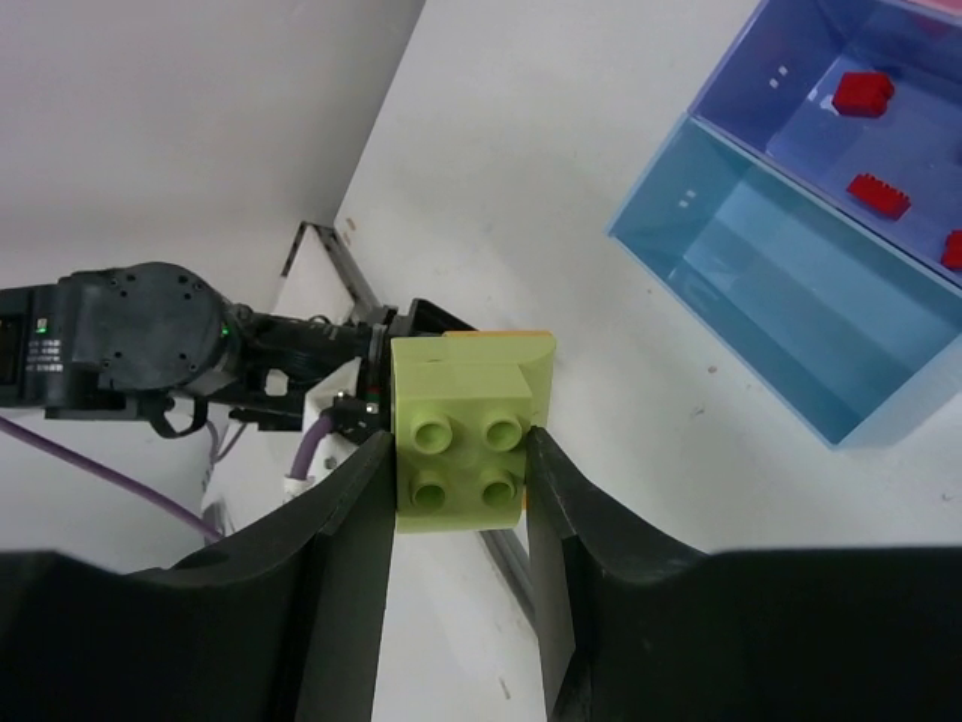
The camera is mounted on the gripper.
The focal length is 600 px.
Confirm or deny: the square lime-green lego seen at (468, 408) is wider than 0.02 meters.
Yes
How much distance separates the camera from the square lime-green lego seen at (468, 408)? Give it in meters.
Maybe 0.137 meters.
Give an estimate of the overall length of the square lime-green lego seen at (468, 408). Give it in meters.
It's 0.055 meters long.
